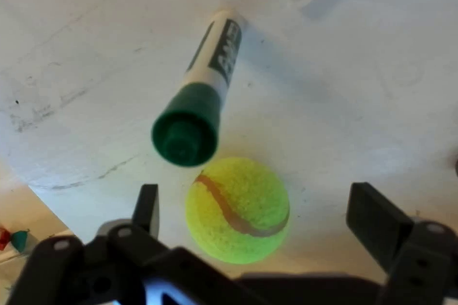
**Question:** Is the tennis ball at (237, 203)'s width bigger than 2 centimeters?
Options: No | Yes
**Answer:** Yes

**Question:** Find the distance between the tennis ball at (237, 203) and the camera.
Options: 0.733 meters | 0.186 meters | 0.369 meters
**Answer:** 0.186 meters

